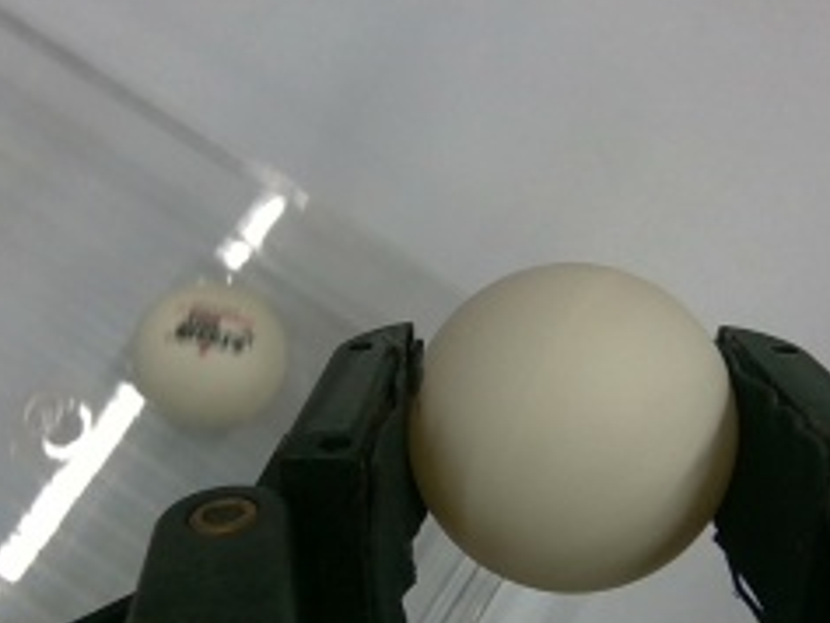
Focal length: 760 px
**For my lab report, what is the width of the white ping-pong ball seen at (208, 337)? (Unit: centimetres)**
3.8

